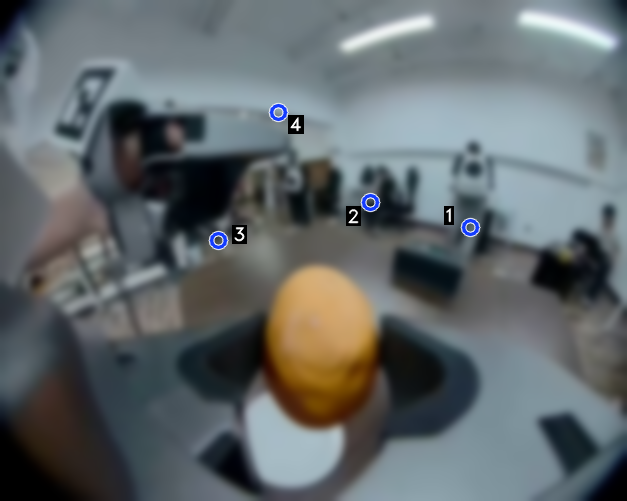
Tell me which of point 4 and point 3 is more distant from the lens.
Point 3.
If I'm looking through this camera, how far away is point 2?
3.14 m.
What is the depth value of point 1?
1.51 m.
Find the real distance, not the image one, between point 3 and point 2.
3.50 m.
